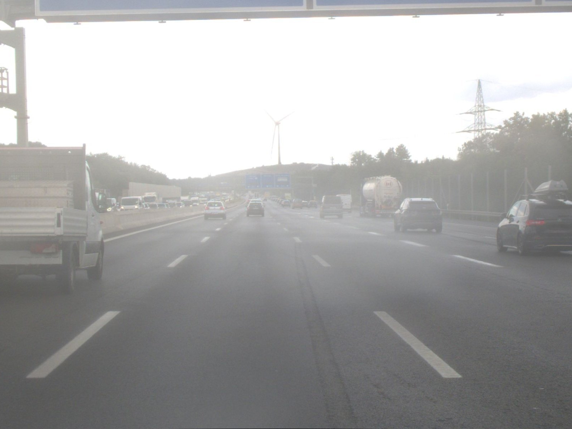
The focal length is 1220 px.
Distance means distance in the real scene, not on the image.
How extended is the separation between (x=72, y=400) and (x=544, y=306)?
32.2 feet

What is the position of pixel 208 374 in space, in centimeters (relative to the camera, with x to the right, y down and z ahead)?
(-68, 140, 1075)

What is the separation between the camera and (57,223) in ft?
52.9

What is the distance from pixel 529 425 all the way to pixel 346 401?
4.99 ft

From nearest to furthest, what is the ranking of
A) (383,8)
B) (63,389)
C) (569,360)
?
(63,389), (569,360), (383,8)

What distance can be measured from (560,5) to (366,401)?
19564 millimetres

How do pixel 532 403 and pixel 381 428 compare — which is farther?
pixel 532 403

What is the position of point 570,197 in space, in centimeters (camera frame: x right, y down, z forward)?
(767, -47, 3307)

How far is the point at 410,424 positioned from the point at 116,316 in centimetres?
816

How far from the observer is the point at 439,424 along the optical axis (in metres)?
8.45

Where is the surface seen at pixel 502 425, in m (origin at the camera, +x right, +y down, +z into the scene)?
(1.47, 1.43, 8.33)

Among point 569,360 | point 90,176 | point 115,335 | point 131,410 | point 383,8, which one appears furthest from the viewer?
point 383,8

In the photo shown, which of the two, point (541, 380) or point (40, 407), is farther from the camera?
point (541, 380)

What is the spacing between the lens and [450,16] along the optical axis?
27367 mm

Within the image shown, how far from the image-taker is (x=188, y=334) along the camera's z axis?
45.9ft

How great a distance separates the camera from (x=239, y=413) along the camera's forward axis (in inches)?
347

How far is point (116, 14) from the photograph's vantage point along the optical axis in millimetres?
26875

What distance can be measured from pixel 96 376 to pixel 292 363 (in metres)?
1.87

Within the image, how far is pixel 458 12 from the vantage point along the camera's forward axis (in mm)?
27307

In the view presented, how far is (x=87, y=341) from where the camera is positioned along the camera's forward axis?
13.1 m

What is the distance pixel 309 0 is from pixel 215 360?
650 inches

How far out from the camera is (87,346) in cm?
1270

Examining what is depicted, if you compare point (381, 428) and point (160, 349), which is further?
point (160, 349)
